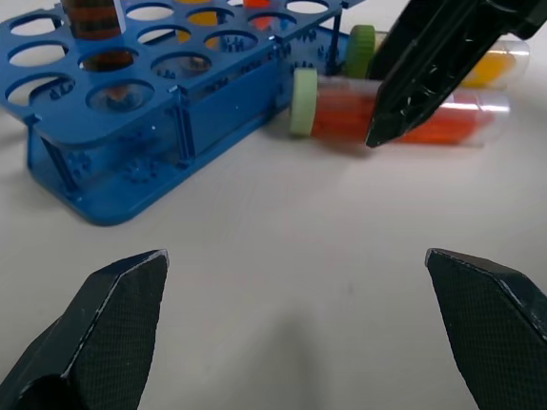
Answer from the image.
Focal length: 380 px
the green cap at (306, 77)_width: 1.3cm
